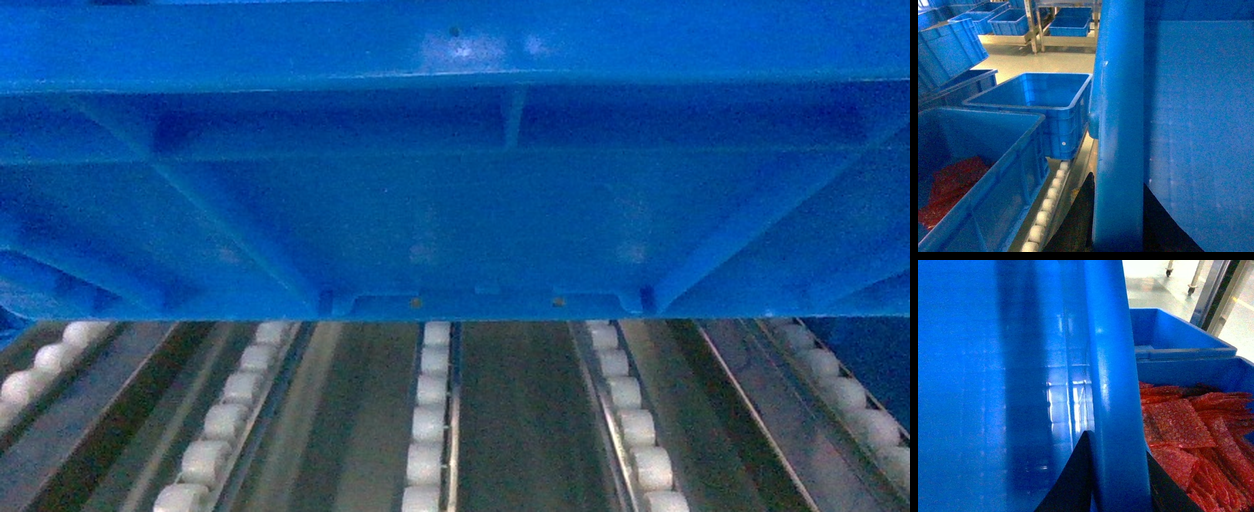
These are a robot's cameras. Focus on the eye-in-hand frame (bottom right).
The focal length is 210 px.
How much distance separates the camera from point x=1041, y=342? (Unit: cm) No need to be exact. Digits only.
22

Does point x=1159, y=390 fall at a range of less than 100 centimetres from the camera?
yes

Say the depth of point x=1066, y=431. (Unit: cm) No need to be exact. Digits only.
22

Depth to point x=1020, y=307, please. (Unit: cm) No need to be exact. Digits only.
22

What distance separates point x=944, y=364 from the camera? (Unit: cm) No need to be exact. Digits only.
22

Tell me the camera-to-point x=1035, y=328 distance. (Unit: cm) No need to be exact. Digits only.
22

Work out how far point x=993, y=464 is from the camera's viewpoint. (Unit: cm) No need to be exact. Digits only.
20

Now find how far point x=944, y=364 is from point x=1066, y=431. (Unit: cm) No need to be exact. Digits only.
14

